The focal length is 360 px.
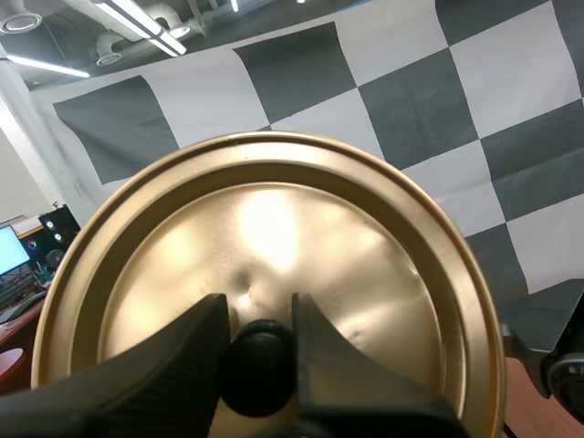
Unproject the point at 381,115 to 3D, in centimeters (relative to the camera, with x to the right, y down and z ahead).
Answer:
(14.2, -17.5, 60.4)

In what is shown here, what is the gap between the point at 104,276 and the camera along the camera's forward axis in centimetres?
14.8

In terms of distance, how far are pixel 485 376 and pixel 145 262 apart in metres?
0.146

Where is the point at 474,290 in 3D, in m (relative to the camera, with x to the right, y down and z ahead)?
(0.070, 0.029, 0.140)

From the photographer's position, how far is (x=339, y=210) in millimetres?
157

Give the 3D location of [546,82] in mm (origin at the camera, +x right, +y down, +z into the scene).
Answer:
(402, -220, 570)

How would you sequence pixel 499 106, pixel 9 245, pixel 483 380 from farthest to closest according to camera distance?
pixel 9 245
pixel 499 106
pixel 483 380

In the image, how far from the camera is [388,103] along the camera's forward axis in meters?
0.598

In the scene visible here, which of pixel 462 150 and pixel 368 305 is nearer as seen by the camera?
pixel 368 305

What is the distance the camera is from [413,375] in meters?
0.144

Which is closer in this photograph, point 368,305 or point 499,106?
point 368,305

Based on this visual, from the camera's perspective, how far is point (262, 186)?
0.522ft

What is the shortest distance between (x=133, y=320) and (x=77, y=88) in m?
0.568

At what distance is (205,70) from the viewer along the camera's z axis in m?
0.571

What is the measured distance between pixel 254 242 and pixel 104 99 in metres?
0.550

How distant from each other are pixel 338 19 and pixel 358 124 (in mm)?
167

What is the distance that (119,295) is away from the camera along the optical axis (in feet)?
0.501

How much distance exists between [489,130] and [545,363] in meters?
0.421

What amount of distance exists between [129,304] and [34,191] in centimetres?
444.8

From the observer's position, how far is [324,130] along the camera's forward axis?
2.027 ft

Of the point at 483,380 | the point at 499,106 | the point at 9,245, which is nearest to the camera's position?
the point at 483,380

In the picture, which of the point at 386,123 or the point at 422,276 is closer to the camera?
the point at 422,276

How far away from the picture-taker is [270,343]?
116mm
